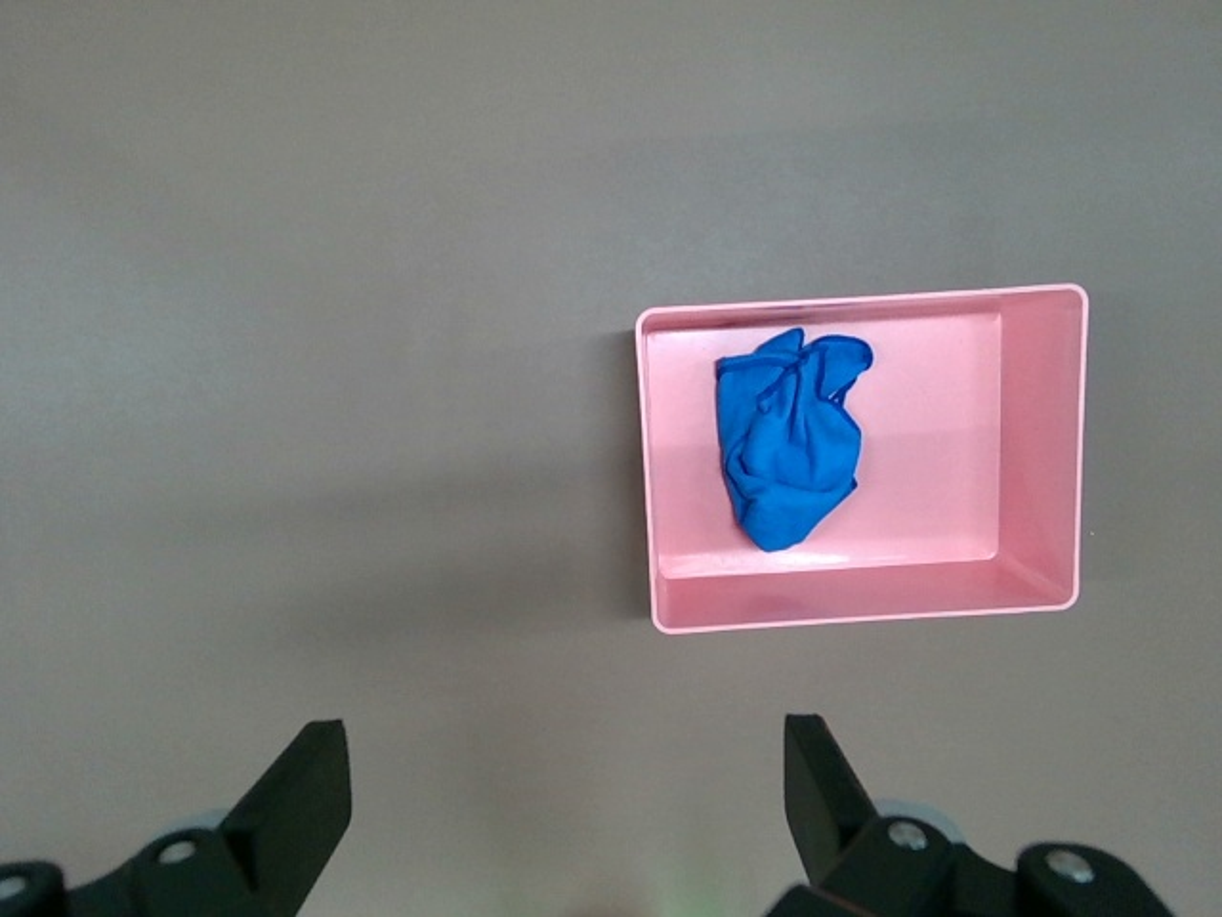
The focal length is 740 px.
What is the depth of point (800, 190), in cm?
60.2
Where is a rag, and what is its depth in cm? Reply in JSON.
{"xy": [787, 436], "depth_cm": 60.4}
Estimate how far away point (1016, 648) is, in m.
0.665
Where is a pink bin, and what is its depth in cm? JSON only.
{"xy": [850, 597], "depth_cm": 59.5}
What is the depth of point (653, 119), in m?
0.594
